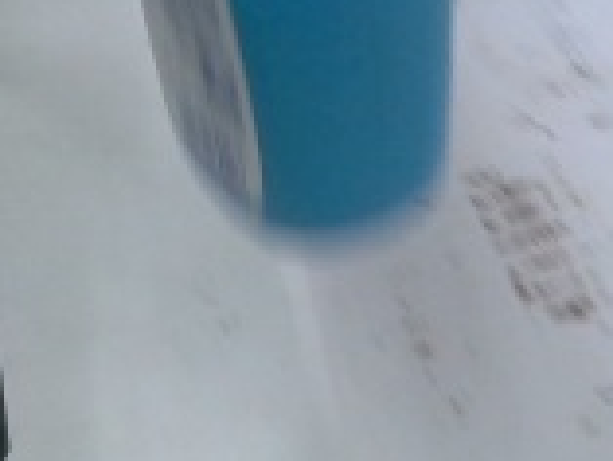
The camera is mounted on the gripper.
<question>How much distance separates the camera from the point at (493, 283) (m)? Return JSON.</question>
<answer>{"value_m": 0.300}</answer>
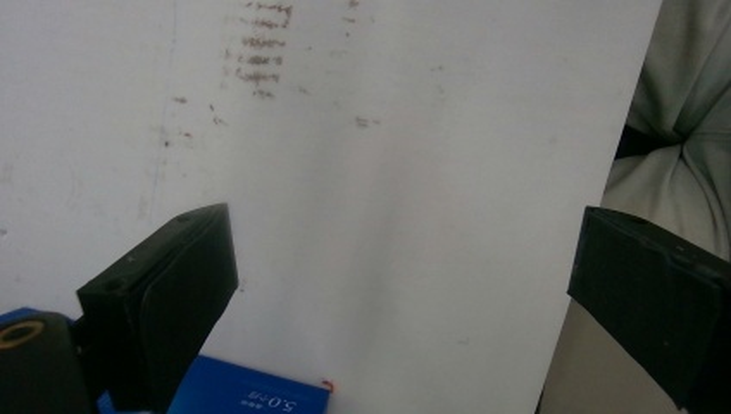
<question>How much distance separates the camera from the smudged white sheet at pixel (388, 216) (m)? Return JSON.</question>
<answer>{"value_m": 0.251}</answer>
